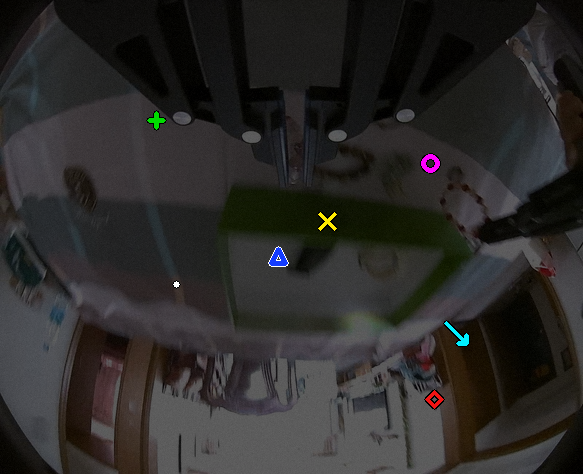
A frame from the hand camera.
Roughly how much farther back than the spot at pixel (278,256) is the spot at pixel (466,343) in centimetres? About 228.8 cm
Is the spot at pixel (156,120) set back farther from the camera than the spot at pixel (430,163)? Nope
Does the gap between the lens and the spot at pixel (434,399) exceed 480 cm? Nope
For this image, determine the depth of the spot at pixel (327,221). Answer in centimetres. About 19.8 cm
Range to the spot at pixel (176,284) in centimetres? About 35.5 cm
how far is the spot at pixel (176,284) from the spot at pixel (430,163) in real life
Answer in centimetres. About 42.3 cm
